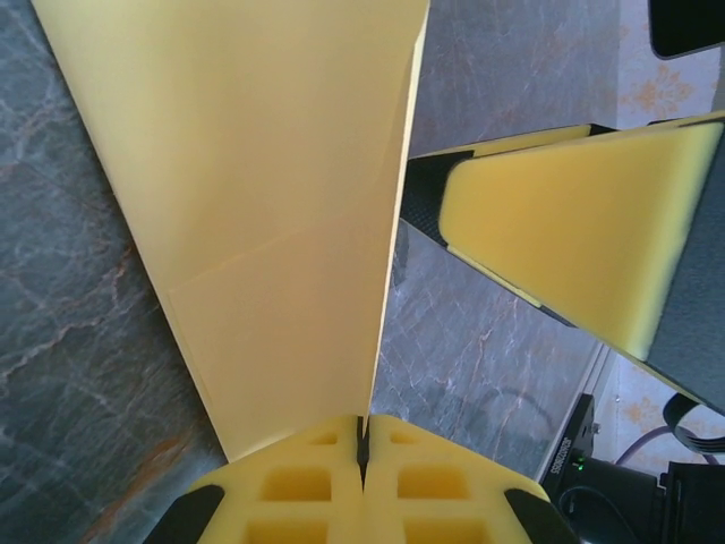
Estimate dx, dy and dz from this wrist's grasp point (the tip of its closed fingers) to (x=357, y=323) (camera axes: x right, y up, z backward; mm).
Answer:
(-1, 23, -10)

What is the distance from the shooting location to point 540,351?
0.298m

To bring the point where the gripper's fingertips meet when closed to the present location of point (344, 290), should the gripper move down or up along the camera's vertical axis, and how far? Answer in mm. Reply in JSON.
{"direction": "up", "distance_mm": 31}

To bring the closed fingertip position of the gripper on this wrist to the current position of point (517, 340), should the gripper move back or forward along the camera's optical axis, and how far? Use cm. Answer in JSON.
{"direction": "forward", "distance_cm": 16.3}

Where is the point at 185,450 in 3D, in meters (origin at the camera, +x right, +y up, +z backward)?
(-0.035, -0.036, -0.091)

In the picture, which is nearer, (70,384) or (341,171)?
(70,384)

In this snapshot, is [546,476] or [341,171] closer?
[341,171]

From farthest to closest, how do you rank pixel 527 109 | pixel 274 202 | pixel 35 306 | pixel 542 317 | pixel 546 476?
pixel 546 476 → pixel 542 317 → pixel 527 109 → pixel 274 202 → pixel 35 306

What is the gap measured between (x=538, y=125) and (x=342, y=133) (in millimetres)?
205

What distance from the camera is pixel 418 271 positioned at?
160 millimetres

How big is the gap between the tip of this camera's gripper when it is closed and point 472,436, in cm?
13.9

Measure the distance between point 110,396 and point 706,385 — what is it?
98 millimetres

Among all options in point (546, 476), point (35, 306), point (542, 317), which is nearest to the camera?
point (35, 306)

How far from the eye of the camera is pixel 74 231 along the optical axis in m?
0.071

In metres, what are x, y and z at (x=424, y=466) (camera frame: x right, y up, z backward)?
(0.011, -0.031, -0.070)

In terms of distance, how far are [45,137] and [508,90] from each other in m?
0.203

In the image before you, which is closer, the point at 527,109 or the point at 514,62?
the point at 514,62

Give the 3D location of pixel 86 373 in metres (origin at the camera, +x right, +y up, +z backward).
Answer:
(-0.046, -0.017, -0.075)

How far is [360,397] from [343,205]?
0.152ft

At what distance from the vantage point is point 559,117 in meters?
0.290

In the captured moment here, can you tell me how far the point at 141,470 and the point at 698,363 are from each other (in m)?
0.097

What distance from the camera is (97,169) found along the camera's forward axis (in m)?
0.074

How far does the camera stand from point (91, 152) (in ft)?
0.238

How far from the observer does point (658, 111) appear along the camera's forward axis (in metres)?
0.498

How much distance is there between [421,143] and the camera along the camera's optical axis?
0.510 ft

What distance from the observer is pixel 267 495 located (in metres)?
0.067
